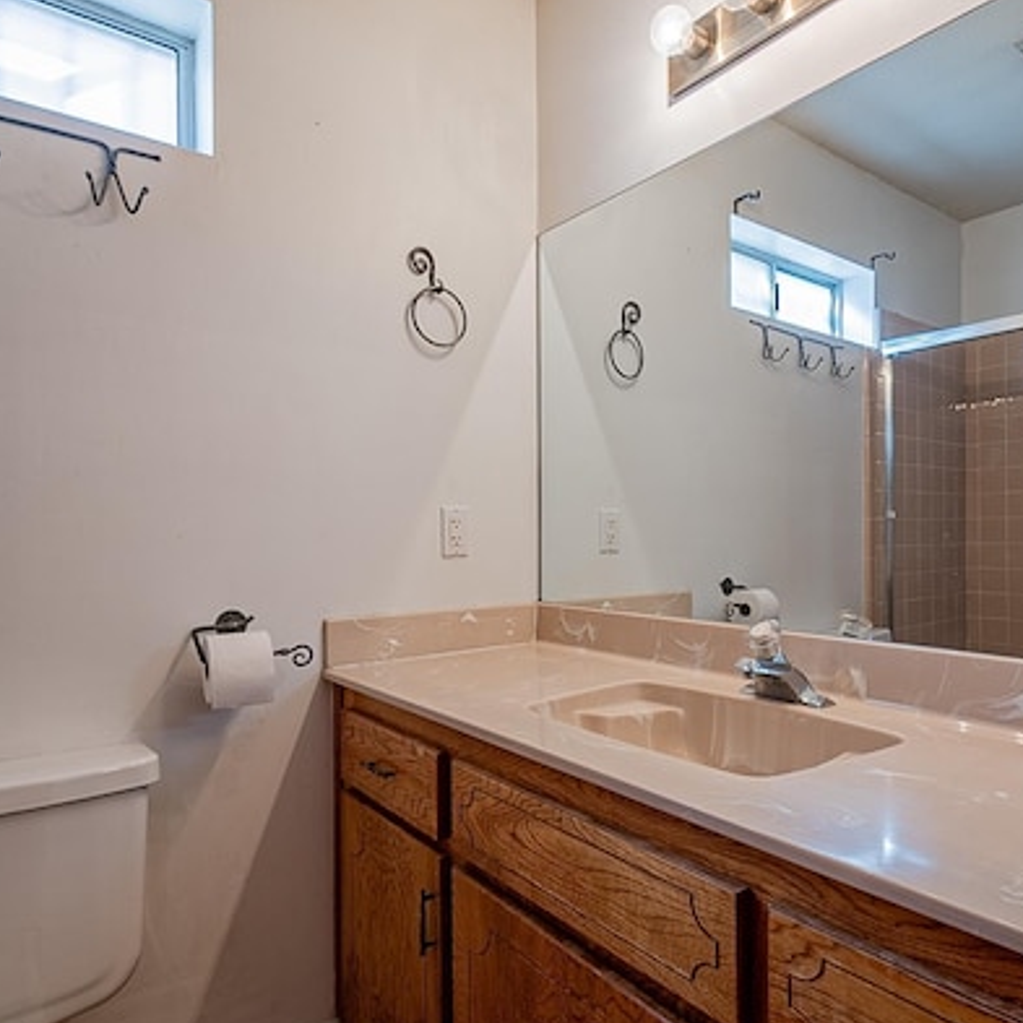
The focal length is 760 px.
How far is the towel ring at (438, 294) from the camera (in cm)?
177.6
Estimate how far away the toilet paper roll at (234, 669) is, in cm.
137.1
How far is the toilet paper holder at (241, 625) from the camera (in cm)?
147.1
